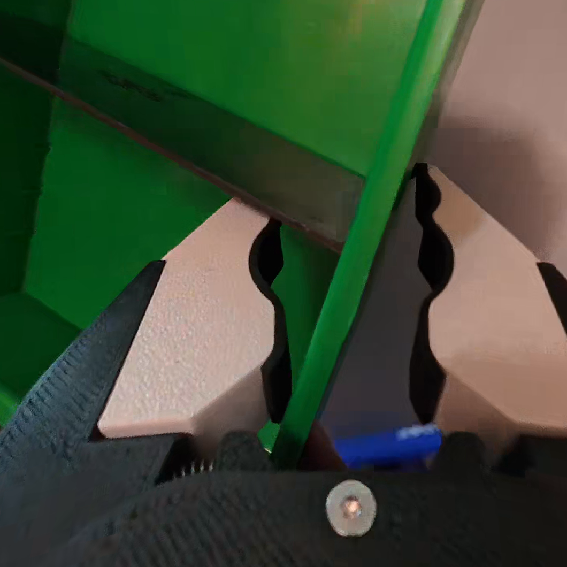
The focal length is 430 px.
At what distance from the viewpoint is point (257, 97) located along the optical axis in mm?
171

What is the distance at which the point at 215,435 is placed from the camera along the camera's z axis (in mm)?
73

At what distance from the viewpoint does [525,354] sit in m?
0.069

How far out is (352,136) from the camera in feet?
0.515

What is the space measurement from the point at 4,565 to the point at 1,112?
20.8 cm

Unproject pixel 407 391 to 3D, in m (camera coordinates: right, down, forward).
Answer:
(0.092, 0.074, 0.316)

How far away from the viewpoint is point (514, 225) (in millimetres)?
270

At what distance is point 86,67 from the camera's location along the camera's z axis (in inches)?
6.41

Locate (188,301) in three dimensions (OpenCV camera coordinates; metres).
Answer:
(-0.017, 0.002, 0.087)

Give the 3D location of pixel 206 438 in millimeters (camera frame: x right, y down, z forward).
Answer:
(-10, 22, 72)

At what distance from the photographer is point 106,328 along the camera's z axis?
85 mm

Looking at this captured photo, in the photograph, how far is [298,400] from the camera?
98 millimetres

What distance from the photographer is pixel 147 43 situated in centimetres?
18.8
